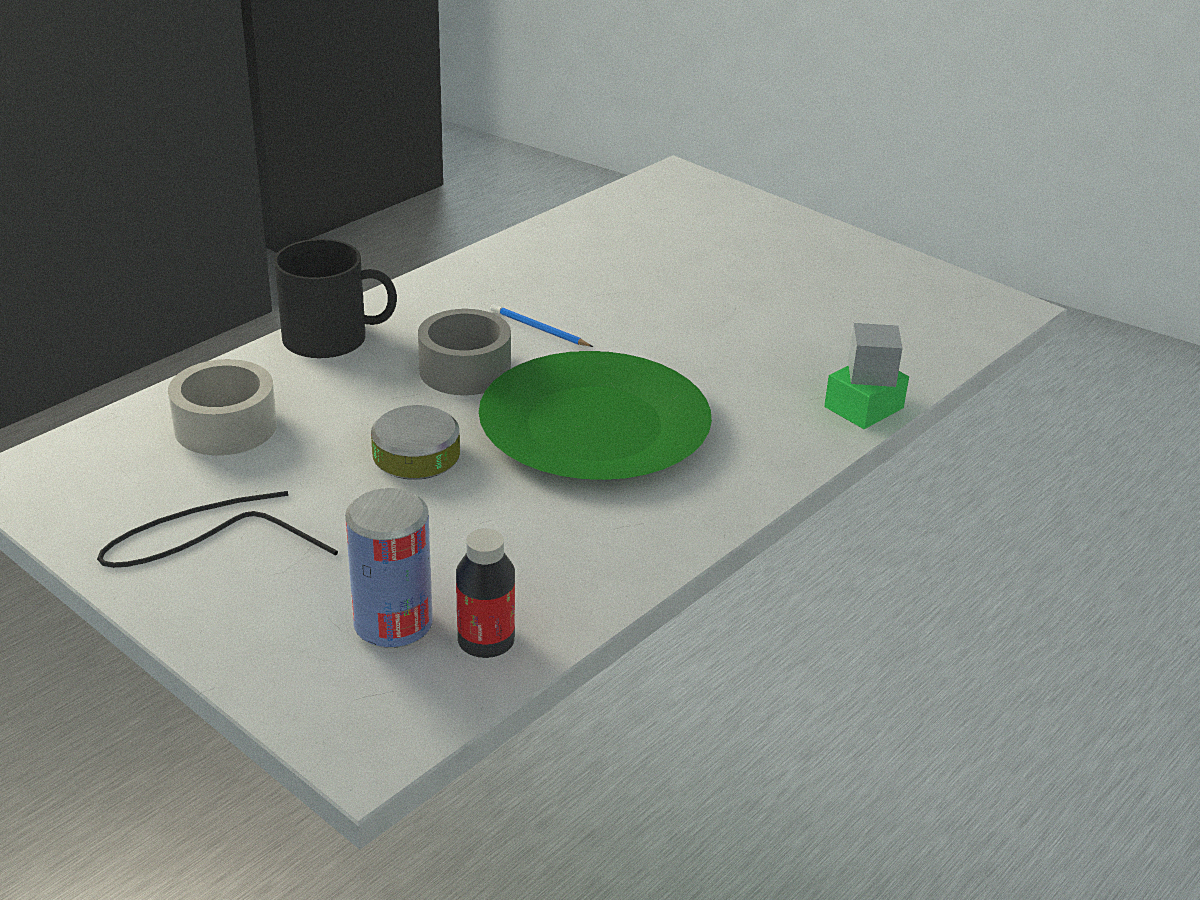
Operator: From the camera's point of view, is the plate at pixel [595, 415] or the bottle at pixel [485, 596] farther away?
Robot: The plate
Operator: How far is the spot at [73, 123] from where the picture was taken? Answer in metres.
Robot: 2.95 metres
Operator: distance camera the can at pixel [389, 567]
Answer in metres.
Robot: 1.19 metres
